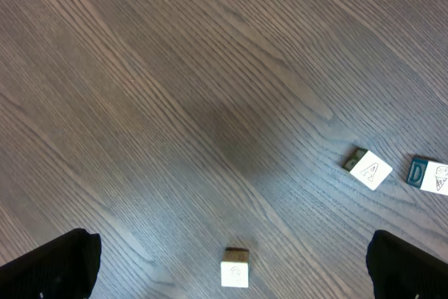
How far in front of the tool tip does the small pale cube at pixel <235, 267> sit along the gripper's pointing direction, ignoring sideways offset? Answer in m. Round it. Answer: 0.14 m
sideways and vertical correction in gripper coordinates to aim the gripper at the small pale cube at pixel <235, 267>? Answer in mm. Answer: 14 mm to the right, then 179 mm down
